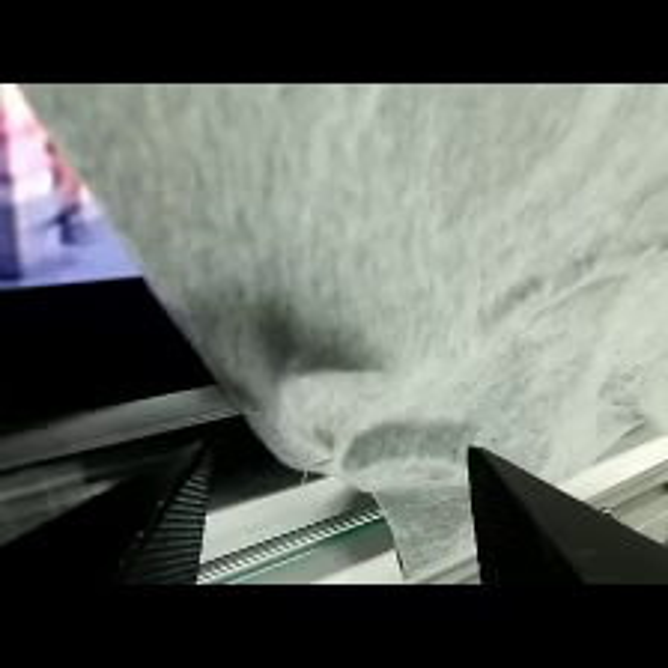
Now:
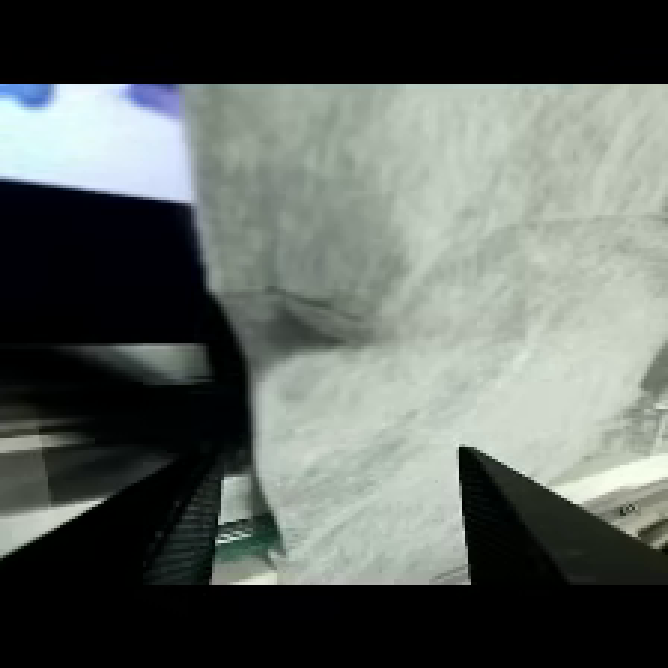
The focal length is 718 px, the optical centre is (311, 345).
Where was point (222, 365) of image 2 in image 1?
moved
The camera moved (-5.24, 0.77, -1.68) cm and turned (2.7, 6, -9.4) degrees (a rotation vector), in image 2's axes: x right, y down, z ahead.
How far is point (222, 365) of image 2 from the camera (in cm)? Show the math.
In image 1: it moved, so can't triangulate
Estimated depth ≈ 14.2 cm
